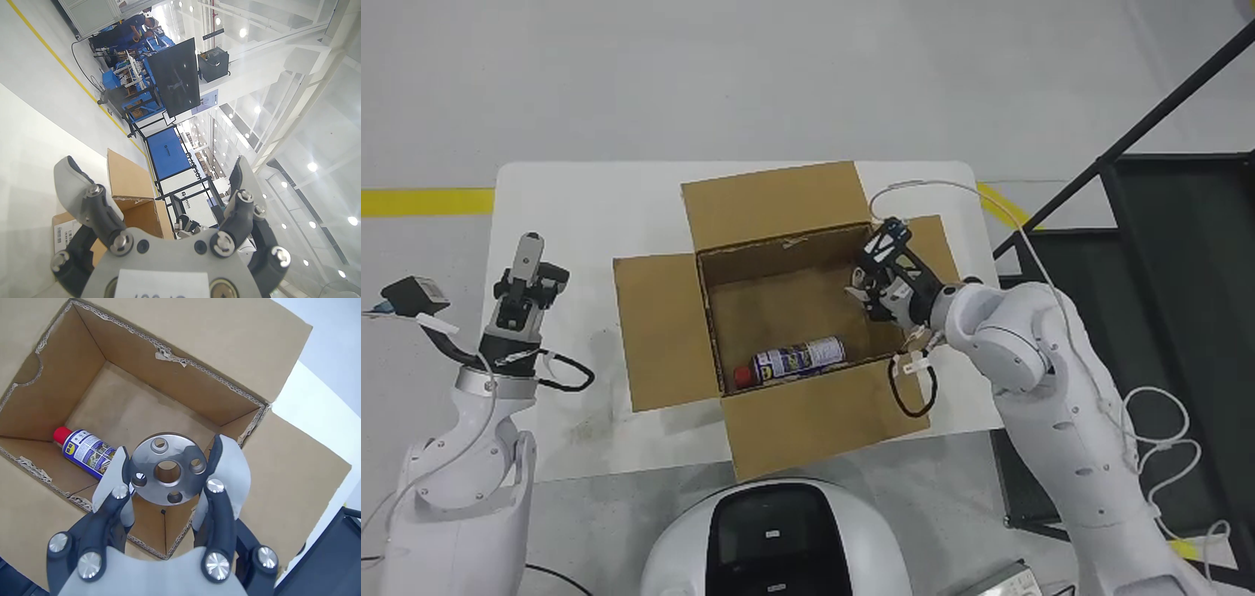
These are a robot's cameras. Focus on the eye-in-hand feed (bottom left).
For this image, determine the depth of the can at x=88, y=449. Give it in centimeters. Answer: Around 28.1 cm.
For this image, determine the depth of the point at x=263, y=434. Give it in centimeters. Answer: The point at x=263, y=434 sits about 21.4 cm away.
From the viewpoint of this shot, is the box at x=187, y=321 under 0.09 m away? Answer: No
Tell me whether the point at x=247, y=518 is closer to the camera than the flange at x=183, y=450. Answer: No
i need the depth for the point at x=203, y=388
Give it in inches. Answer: 10.1 in, roughly.
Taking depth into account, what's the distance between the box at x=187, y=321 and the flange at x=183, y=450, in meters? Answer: Looks like 0.190 m.
